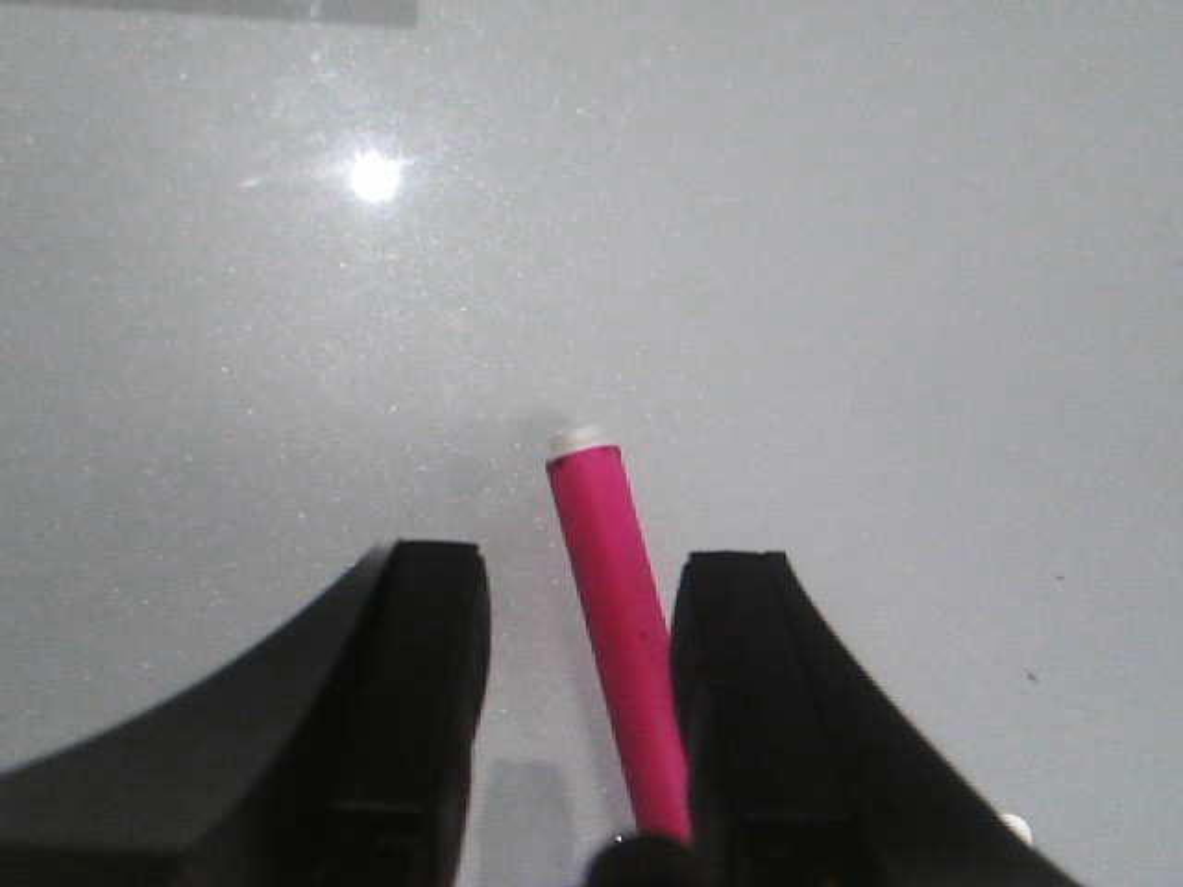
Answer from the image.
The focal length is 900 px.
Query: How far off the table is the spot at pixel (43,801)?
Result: It's 123 millimeters up.
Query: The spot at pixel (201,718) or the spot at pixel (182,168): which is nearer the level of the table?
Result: The spot at pixel (182,168) is lower.
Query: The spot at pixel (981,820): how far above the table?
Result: It's 120 millimeters up.
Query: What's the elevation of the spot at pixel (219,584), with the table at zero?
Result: Its height is 0 millimeters.
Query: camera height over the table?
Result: It's 193 millimeters up.
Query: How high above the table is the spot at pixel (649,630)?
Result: Its height is 17 millimeters.
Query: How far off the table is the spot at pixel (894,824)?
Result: Its height is 120 millimeters.
